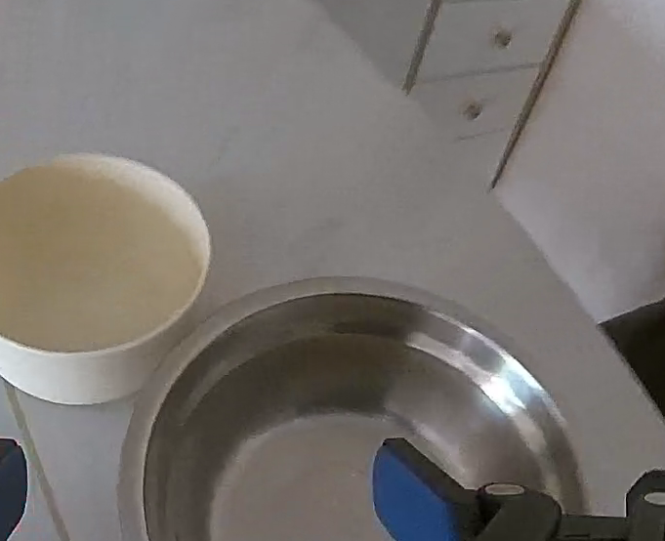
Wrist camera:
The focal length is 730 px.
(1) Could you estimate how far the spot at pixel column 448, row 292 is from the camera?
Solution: 0.403 metres
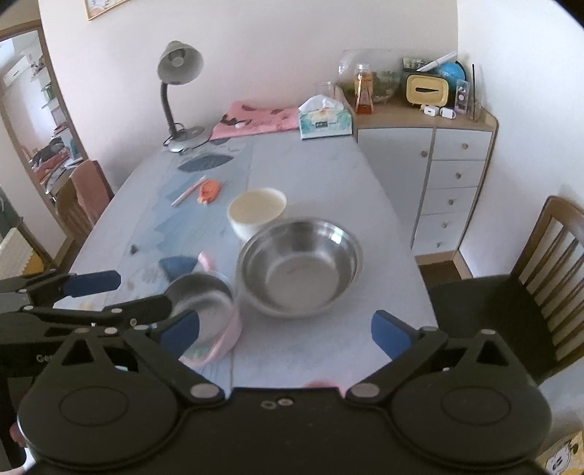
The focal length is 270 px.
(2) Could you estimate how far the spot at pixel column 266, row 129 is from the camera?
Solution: 0.881 metres
